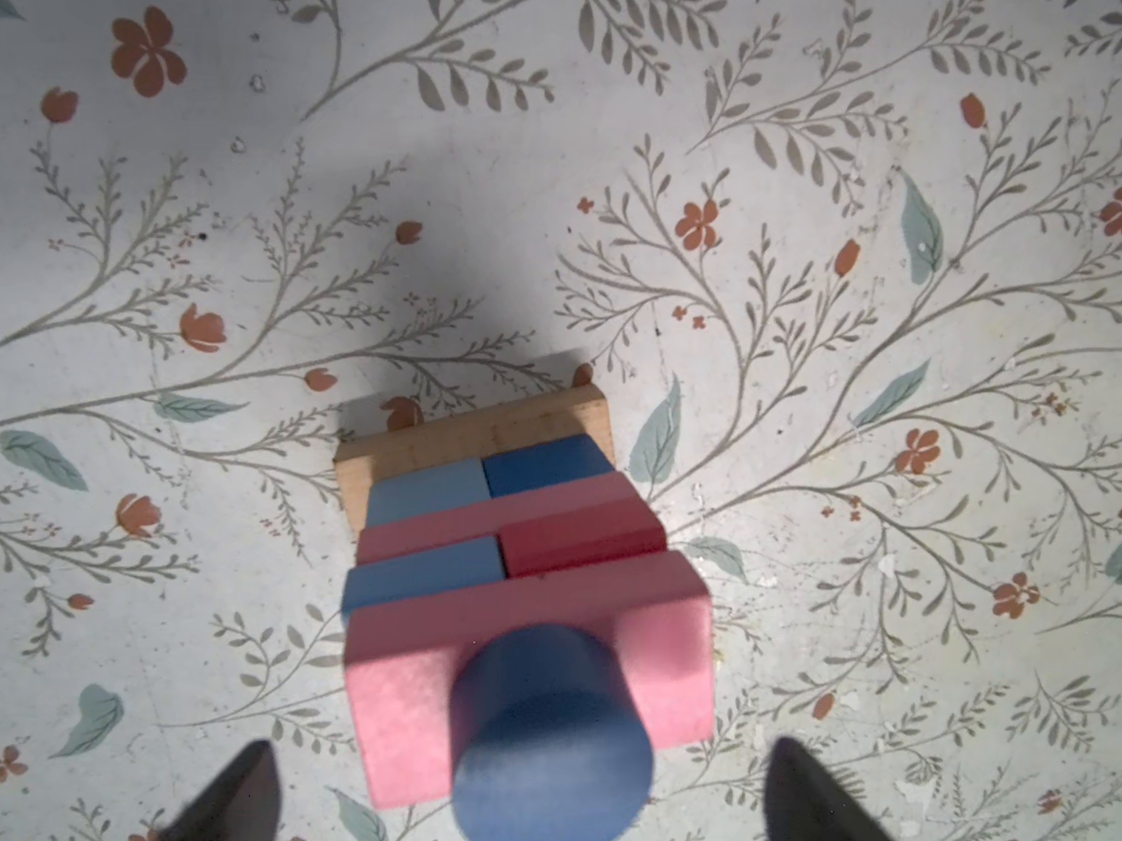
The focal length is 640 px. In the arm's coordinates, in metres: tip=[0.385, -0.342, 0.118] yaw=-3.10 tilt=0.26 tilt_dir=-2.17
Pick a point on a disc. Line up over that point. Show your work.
Disc: pixel (550, 759)
Going straight down, the gripper lands at: (514, 782)
Offset right in the image ≈ 0.004 m
Offset up in the image ≈ 0.006 m
Image right, in the arm's axes = (cos(yaw), sin(yaw)) = (cos(-3.10), sin(-3.10)) = (-0.999, -0.042)
Image up, in the arm's axes = (-sin(yaw), cos(yaw)) = (0.042, -0.999)
Move = offset right · image right + offset up · image up = 0.004 · (-0.999, -0.042) + 0.006 · (0.042, -0.999) = (-0.004, -0.006) m
Goal = tip + move = (0.385, -0.342) + (-0.004, -0.006) = (0.381, -0.348) m
Length of the move = √((-0.004)² + (-0.006)²) = 0.007 m
Lined up before the move (within 0.02 m)? 0.007 < 0.02, so yes
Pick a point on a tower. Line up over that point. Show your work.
Tower: pixel (534, 603)
Going straight down, the gripper lands at: (514, 782)
Offset right in the image ≈ 0.006 m
Offset up in the image ≈ 0.017 m
Image right, in the arm's axes = (cos(yaw), sin(yaw)) = (cos(-3.10), sin(-3.10)) = (-0.999, -0.042)
Image up, in the arm's axes = (-sin(yaw), cos(yaw)) = (0.042, -0.999)
Move = offset right · image right + offset up · image up = 0.006 · (-0.999, -0.042) + 0.017 · (0.042, -0.999) = (-0.005, -0.017) m
Goal = tip + move = (0.385, -0.342) + (-0.005, -0.017) = (0.380, -0.359) m
Length of the move = √((-0.005)² + (-0.017)²) = 0.018 m
Lined up before the move (within 0.02 m)? 0.018 < 0.02, so yes
